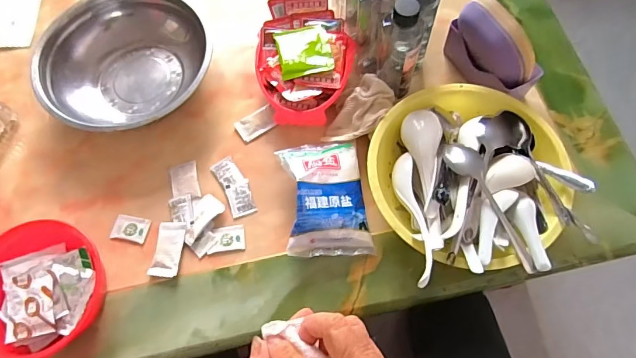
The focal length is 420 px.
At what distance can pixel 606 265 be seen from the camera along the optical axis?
0.949 metres

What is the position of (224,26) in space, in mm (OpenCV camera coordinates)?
(-176, -286, 799)

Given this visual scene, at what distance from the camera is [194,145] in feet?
2.102

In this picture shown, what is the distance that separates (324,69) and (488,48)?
23.0cm

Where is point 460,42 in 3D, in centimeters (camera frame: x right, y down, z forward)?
(21.5, -20.6, 64.1)

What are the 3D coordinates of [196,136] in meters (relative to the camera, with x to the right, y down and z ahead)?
(-0.185, -0.065, 0.647)

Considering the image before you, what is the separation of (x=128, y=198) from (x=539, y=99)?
628 millimetres

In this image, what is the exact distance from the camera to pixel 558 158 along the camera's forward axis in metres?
0.549

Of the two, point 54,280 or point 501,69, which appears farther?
point 501,69

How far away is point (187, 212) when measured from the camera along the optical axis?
0.597 metres

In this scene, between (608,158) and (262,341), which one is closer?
(262,341)

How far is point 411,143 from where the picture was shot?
56.0cm

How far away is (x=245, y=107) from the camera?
67.0 centimetres

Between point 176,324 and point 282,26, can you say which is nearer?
point 176,324

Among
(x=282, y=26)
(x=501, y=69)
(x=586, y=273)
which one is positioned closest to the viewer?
(x=501, y=69)

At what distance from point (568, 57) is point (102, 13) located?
73.6 cm

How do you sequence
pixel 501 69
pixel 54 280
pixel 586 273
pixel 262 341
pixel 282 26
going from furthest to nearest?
pixel 586 273, pixel 282 26, pixel 501 69, pixel 54 280, pixel 262 341

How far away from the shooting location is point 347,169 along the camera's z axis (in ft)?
1.913

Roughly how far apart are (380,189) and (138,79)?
444mm

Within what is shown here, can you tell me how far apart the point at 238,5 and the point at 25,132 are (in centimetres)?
42.9

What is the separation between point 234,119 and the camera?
66.0 centimetres

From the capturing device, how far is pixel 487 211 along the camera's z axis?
20.44 inches

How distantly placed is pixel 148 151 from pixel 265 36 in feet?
0.823
